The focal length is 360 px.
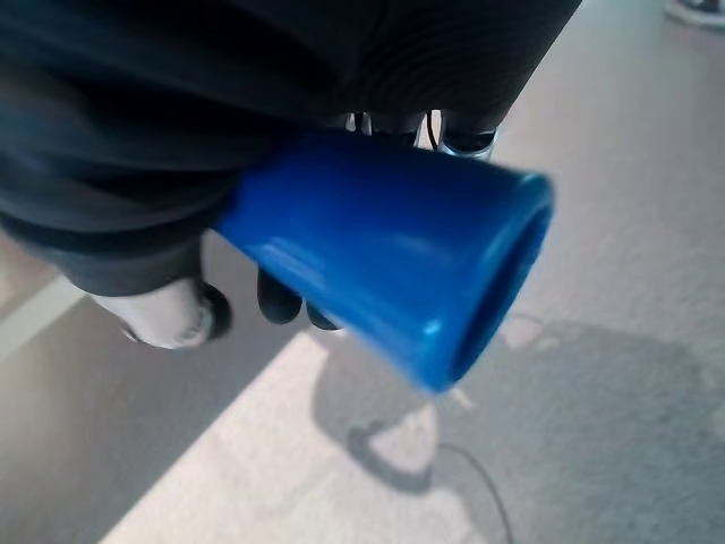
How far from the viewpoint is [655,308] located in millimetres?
401

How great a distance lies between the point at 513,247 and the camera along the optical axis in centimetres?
7.9

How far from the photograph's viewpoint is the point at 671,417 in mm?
343

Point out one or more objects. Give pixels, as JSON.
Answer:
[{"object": "blue crank handle", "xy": [390, 255]}]

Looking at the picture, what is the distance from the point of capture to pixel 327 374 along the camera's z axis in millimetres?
432

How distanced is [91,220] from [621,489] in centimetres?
43.4

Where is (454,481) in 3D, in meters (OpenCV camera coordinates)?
(0.107, 0.186, 0.350)

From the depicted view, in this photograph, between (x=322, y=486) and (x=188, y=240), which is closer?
(x=188, y=240)

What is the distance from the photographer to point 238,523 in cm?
36.5

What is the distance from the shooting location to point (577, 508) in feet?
1.050

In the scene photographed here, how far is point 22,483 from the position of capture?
1.405 ft

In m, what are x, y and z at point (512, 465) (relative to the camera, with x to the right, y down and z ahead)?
(0.162, 0.170, 0.348)

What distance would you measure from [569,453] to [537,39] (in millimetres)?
381

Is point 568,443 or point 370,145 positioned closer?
point 370,145

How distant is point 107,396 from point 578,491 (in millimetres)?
546

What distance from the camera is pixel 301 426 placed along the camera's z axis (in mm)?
405

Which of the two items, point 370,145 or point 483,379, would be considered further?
point 483,379

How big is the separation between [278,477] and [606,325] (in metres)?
0.397
